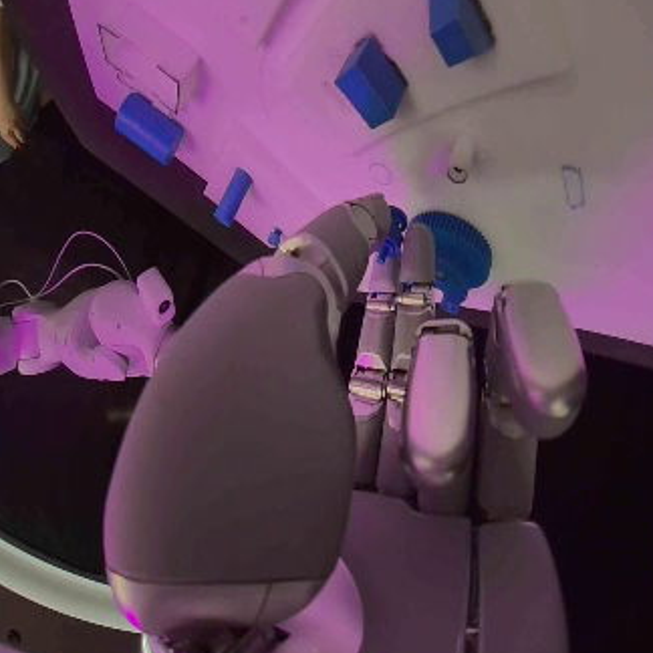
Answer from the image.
distance from camera to the gear @ (448, 258) = 15.8 centimeters.
the spot at pixel (170, 127) depth from viewpoint = 19.5 centimeters.
sensor-to-spot at pixel (466, 256) distance = 15.2 centimeters.
